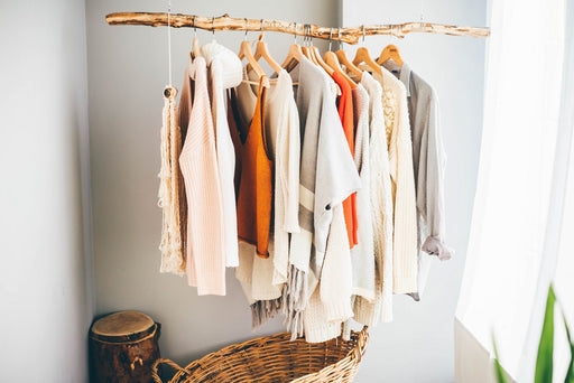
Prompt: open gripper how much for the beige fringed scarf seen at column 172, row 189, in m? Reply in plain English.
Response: I'd say 0.07 m.

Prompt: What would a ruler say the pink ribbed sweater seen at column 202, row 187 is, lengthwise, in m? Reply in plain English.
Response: My estimate is 0.59 m.

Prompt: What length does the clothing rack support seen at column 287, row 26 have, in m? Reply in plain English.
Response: It measures roughly 1.11 m.

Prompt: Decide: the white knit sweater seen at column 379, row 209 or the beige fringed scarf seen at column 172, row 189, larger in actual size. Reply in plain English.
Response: I think the white knit sweater.

